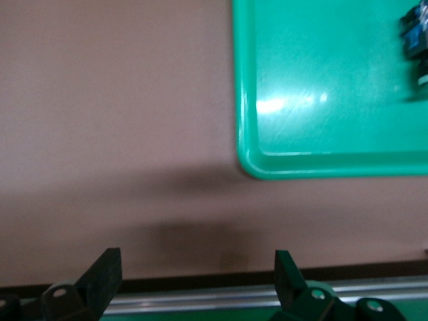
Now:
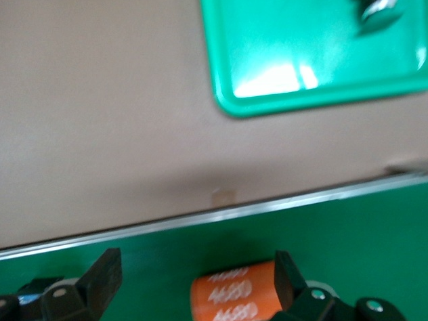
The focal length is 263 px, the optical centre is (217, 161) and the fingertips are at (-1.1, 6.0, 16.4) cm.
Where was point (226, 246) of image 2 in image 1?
out of view
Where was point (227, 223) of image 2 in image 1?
[239, 313]
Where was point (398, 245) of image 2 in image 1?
out of view
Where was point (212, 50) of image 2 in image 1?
[240, 101]
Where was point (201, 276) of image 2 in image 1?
out of view
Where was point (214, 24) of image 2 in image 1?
[246, 71]
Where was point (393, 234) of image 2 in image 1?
out of view
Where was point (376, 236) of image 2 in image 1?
out of view
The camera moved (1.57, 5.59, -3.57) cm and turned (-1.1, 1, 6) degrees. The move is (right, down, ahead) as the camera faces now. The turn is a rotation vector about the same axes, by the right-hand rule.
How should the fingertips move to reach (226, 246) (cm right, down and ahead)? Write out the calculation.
Same point in image 1: out of view, so can't triangulate
Depth by eye: about 24.4 cm
Right of the camera = (x - centre x) * depth / focal length = (226 - 217) * 24.4 / 263 = 0.8 cm
Down from the camera = (y - centre y) * depth / focal length = (246 - 161) * 24.4 / 263 = 7.9 cm
Offset = (right, down, depth) - fingertips = (0.8, 7.9, 24.4) - (-1.1, 6.0, 16.4) = (1.9, 1.9, 8.0) cm
Would the fingertips close on that exact spot? no
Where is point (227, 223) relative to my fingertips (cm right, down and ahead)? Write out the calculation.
Same point in image 1: (239, 313)
Lens distortion: small
With the camera's turn undone = (239, 313) rotated by (1.1, -1, -6) degrees = (249, 303)
Parallax in y = 303 - 223 = 80 px
Pixels from centre = 303 - 161 = 142 px
Depth = (focal length * move down - pixels from centre * move ahead) / parallax = (263 * 5.59 - 142 * (-3.57)) / 80 = (1470.17 - (-506.94)) / 80 = 1977.11 / 80 = 24.7 cm
Right of the camera = (x - centre x) * depth / focal length = (227 - 217) * 24.7 / 263 = 0.9 cm
Down from the camera = (y - centre y) * depth / focal length = (223 - 161) * 24.7 / 263 = 5.8 cm
Offset = (right, down, depth) - fingertips = (0.9, 5.8, 24.7) - (-1.1, 6.0, 16.4) = (2.0, -0.2, 8.3) cm
Would the fingertips close on that exact spot? no
